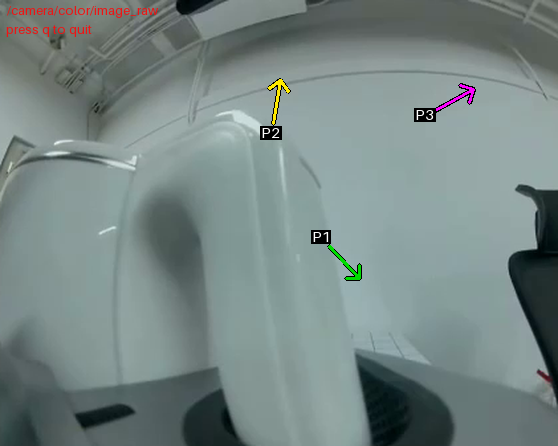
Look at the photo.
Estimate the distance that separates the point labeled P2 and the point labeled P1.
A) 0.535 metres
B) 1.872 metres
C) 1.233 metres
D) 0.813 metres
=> C
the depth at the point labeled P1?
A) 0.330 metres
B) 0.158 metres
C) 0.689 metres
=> C
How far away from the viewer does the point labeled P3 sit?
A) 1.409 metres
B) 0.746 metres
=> B
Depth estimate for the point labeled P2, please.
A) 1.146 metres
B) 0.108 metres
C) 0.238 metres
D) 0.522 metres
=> A
